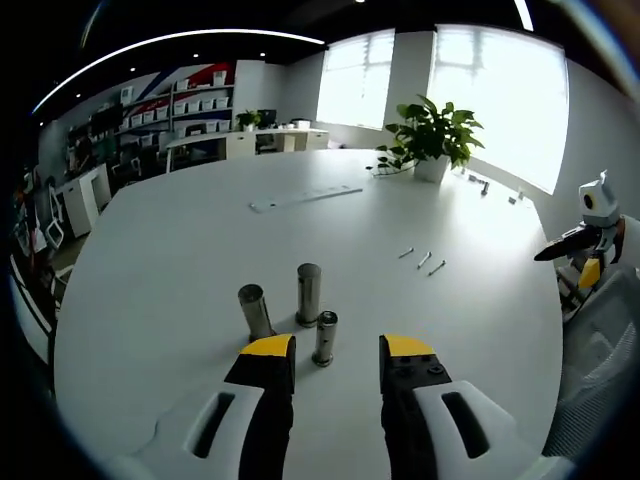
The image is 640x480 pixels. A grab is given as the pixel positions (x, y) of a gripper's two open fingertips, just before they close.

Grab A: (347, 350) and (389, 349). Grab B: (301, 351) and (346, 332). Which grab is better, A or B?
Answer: B

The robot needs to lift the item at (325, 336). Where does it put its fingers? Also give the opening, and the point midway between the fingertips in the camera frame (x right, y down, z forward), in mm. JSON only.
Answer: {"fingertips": [[289, 339], [358, 340]], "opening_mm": 52, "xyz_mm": [-7, 72, 148]}

